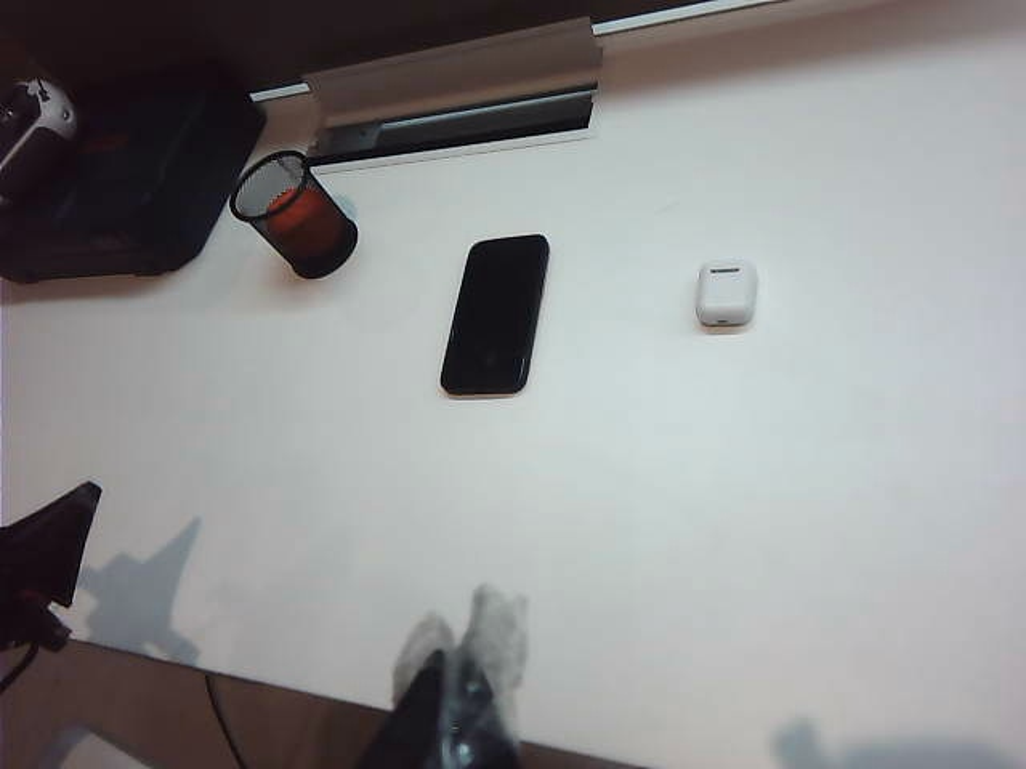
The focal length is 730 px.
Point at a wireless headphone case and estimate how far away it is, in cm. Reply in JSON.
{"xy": [728, 293], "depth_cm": 57.0}
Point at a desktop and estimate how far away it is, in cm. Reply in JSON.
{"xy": [834, 481], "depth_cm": 48.8}
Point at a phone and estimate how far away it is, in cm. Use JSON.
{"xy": [496, 313], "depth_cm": 65.3}
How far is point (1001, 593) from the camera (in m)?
0.425
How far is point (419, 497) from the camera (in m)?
0.600
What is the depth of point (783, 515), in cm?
49.0
